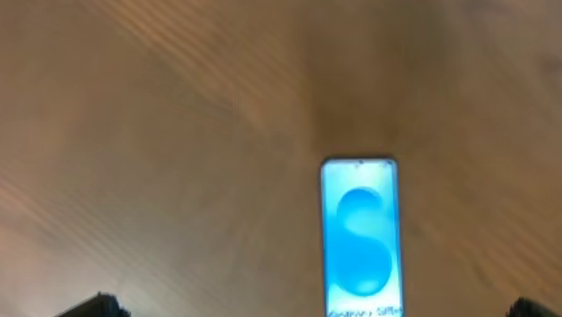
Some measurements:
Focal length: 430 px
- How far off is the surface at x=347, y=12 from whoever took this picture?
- About 439mm.
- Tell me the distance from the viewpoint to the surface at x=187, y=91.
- About 407mm from the camera.
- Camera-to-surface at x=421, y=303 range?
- The surface at x=421, y=303 sits about 402mm away.
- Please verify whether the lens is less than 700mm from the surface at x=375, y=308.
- yes
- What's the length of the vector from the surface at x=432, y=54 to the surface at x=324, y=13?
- My estimate is 123mm.
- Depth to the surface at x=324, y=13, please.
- The camera is 436mm from the surface at x=324, y=13.
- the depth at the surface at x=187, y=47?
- About 413mm from the camera.
